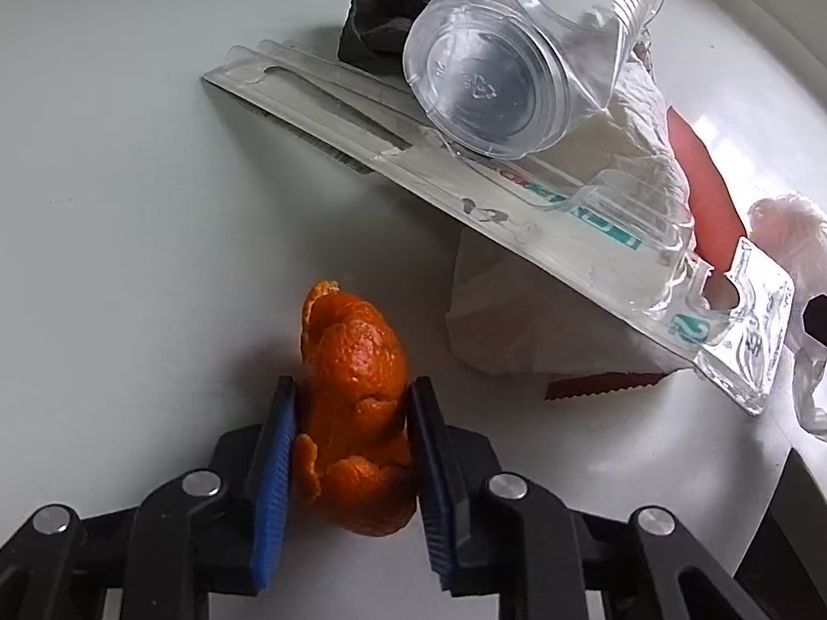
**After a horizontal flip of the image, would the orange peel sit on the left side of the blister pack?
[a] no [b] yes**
[a] no

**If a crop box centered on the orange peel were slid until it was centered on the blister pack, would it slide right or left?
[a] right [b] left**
[a] right

